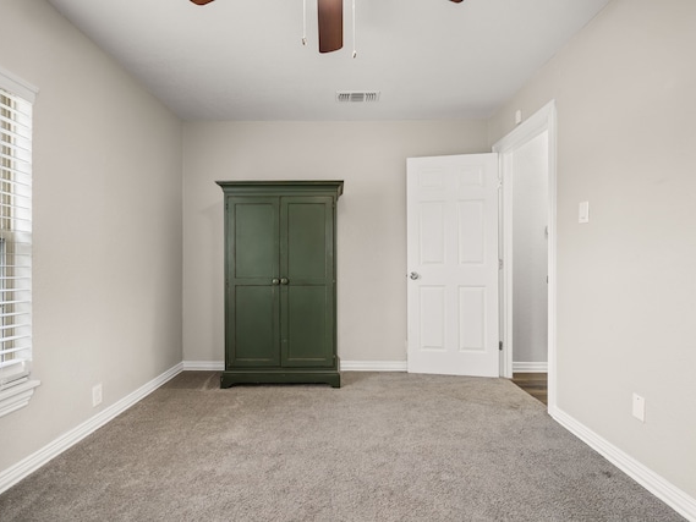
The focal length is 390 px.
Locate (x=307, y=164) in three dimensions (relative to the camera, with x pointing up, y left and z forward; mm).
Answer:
(959, 406, 3845)

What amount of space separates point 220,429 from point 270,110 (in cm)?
270

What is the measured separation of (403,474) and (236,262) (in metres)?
2.10

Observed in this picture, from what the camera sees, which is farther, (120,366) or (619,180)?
(120,366)

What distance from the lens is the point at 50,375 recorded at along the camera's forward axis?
207 centimetres

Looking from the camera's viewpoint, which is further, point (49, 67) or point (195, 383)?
point (195, 383)

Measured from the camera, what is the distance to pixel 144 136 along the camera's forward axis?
3.07 m

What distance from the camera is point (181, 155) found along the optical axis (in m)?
3.80

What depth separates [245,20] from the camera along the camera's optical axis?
7.24ft

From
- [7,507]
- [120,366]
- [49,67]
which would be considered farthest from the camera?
[120,366]

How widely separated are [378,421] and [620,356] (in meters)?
1.45

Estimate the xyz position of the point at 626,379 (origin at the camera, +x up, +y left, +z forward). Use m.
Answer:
(-0.61, -1.44, 2.06)

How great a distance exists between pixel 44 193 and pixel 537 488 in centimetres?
291

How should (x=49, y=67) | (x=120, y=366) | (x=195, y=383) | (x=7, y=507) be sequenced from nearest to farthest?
(x=7, y=507) → (x=49, y=67) → (x=120, y=366) → (x=195, y=383)

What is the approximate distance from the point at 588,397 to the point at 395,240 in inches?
81.1

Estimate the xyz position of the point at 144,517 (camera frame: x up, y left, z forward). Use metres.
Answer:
(-1.07, 0.85, 1.58)

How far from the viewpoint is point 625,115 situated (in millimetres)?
2061

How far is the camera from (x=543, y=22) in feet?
7.58

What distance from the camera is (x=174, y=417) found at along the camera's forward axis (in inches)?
103

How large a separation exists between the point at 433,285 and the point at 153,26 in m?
2.92

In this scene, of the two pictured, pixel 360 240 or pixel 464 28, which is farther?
pixel 360 240

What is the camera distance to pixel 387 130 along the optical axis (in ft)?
12.7

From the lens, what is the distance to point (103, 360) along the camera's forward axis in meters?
2.51
